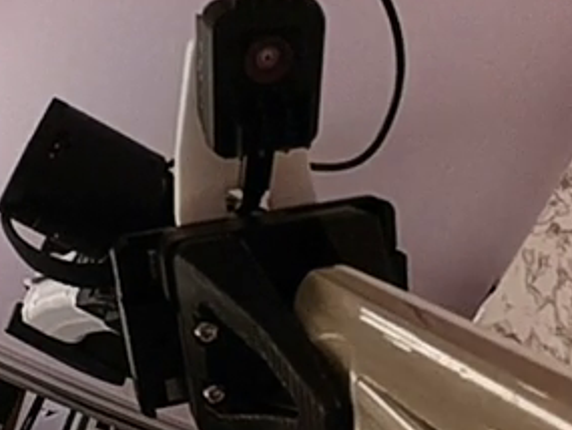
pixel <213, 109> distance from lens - 0.205 m.
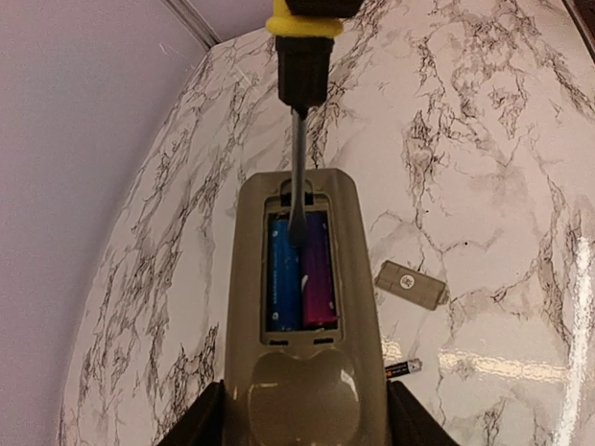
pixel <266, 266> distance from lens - 0.105 m.
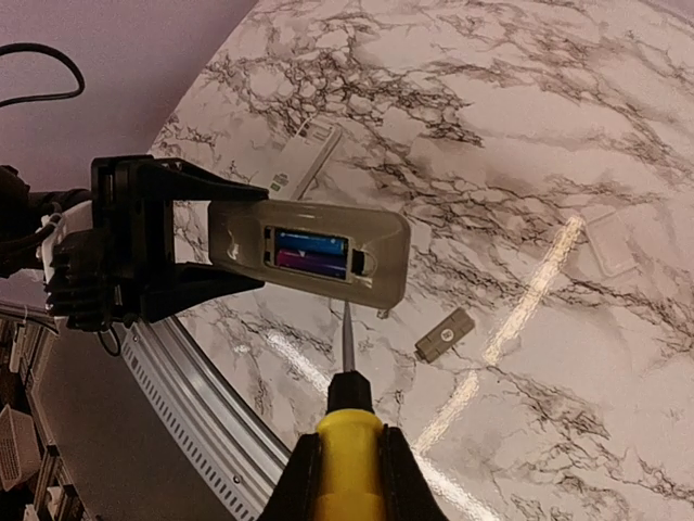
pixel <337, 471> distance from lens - 0.076 m.
